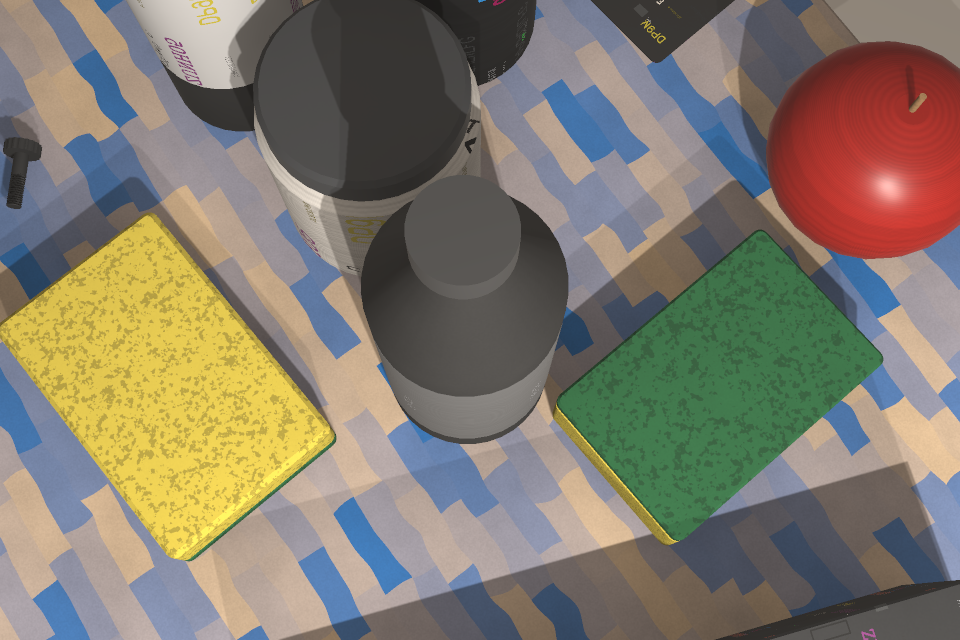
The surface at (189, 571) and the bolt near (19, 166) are 18 cm apart.
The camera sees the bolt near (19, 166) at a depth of 47 cm.
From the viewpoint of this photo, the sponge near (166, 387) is 43 cm away.
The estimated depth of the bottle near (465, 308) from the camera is 32 cm.
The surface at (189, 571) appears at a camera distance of 44 cm.
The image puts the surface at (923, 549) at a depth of 44 cm.
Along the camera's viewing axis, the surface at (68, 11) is 50 cm out.
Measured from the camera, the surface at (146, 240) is 45 cm away.
